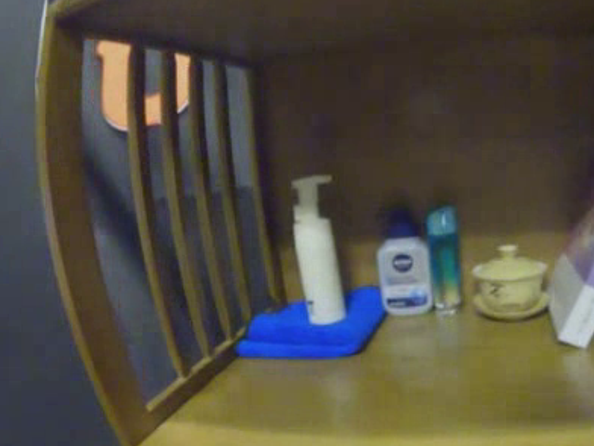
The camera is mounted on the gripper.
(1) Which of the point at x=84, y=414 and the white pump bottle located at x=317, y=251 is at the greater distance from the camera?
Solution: point at x=84, y=414
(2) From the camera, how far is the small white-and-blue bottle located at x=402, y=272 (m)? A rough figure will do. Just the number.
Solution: 0.55
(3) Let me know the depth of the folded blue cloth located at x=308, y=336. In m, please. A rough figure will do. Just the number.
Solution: 0.49
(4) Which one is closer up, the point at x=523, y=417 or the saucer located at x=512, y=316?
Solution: point at x=523, y=417
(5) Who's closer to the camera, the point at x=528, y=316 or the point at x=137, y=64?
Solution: point at x=137, y=64
